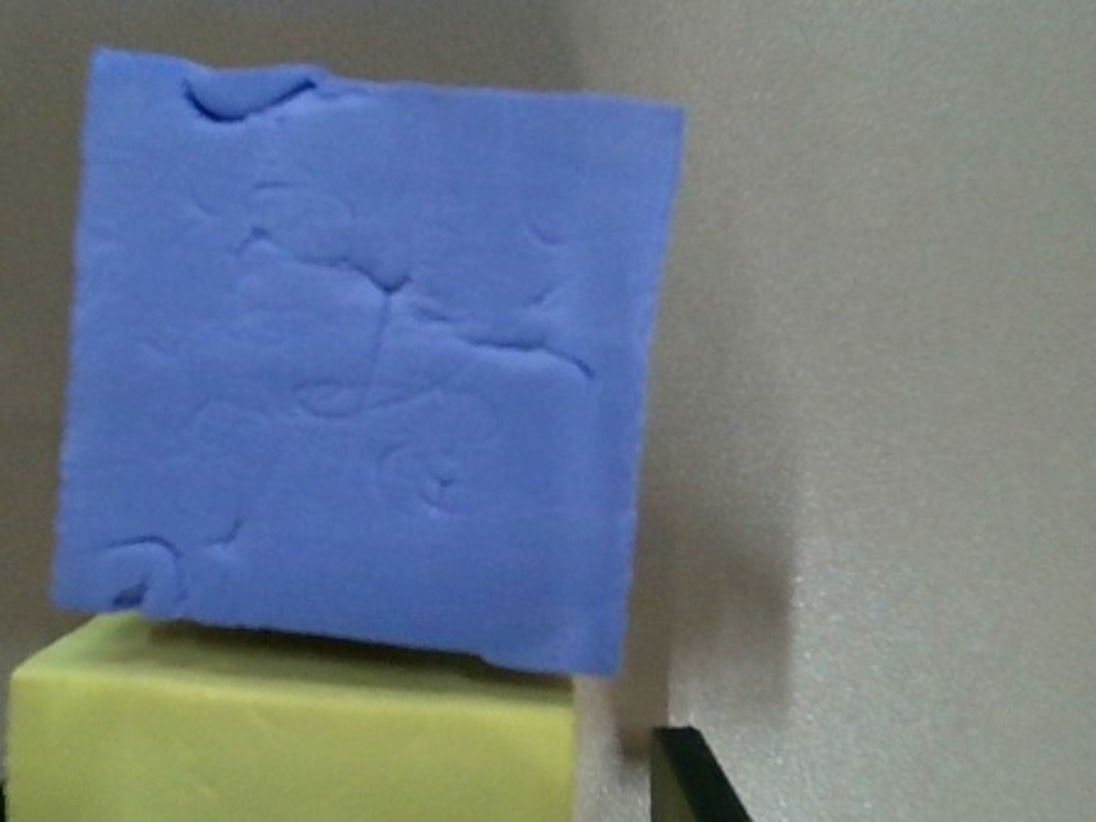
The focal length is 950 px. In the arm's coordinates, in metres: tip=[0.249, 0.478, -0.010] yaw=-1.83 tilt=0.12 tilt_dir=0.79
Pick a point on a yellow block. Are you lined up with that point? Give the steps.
Yellow block: at (243, 808)
Spot straight below the gripper: (374, 742)
Error right in the image ~ -0.004 m
Error up in the image ~ 0.020 m (as if seen from straight overhead; perspective puts the point's pixel below the landing spot)
Image right, in the arm's axes = (cos(yaw), sin(yaw)) = (cos(-1.83), sin(-1.83)) = (-0.256, -0.967)
Image up, in the arm's axes = (-sin(yaw), cos(yaw)) = (0.967, -0.256)
Move = error right * image right + error up * image up = -0.004 * (-0.256, -0.967) + 0.020 * (0.967, -0.256) = (0.020, -0.001) m
Target = tip + move = (0.249, 0.478) + (0.020, -0.001) = (0.269, 0.477) m
Distance to move = sqrt(0.020**2 + (-0.001)**2) = 0.02002 m
Lined up (within 0.02 m)? 0.02002 >= 0.02, so no
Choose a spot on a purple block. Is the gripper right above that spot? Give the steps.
Purple block: at (363, 314)
Spot straight below the gripper: (374, 742)
Error right in the image ~ 0.010 m
Error up in the image ~ 0.072 m
Image right, in the arm's axes = (cos(yaw), sin(yaw)) = (cos(-1.83), sin(-1.83)) = (-0.256, -0.967)
Image up, in the arm's axes = (-sin(yaw), cos(yaw)) = (0.967, -0.256)
Move = error right * image right + error up * image up = 0.010 * (-0.256, -0.967) + 0.072 * (0.967, -0.256) = (0.067, -0.028) m
Target = tip + move = (0.249, 0.478) + (0.067, -0.028) = (0.316, 0.450) m
Distance to move = sqrt(0.067**2 + (-0.028)**2) = 0.073 m
Lined up (within 0.02 m)? 0.073 >= 0.02, so no
